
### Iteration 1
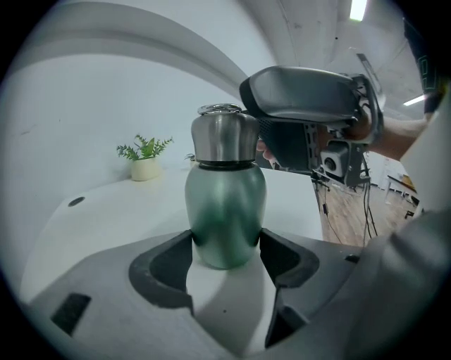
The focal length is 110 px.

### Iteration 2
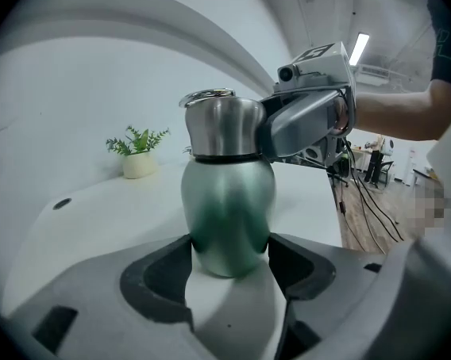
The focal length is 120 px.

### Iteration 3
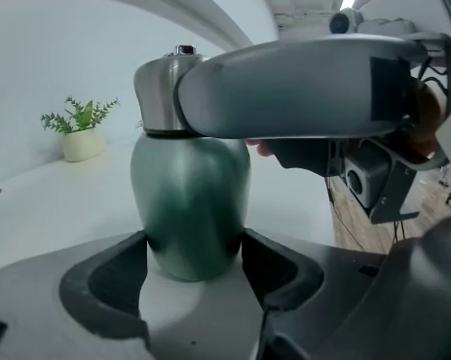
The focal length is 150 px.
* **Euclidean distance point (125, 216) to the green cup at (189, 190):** 13.7 cm
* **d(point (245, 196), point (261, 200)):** 12.3 cm
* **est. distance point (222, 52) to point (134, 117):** 97.4 cm
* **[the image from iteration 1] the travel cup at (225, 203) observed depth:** 6.3 cm
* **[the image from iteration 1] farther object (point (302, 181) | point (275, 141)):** Point (302, 181)
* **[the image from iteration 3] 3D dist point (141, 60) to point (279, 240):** 70.8 cm
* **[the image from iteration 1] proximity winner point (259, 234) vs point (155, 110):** Point (259, 234)
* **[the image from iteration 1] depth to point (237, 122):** 5.6 cm
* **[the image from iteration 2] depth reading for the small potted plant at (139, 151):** 35.6 cm
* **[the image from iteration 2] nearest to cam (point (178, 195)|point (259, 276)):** Point (259, 276)
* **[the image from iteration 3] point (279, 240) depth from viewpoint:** 13.1 cm
